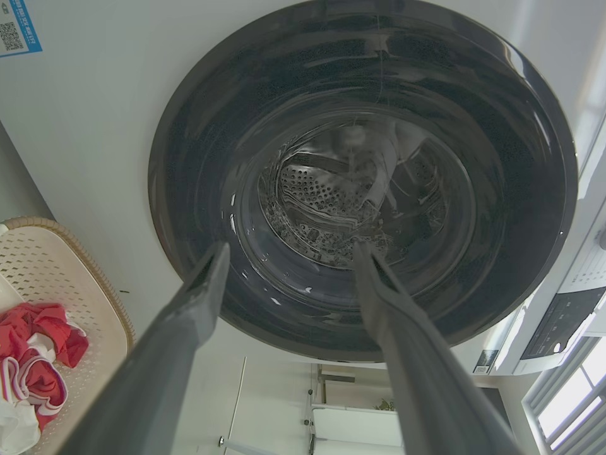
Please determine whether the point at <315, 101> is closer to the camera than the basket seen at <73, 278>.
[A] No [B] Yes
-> [B] Yes
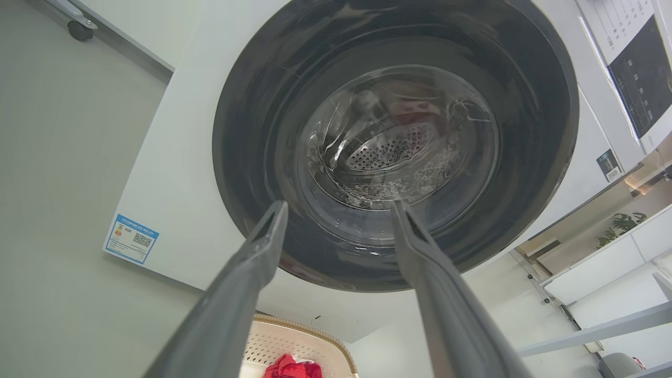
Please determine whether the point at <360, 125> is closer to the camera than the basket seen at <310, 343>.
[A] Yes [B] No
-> [A] Yes
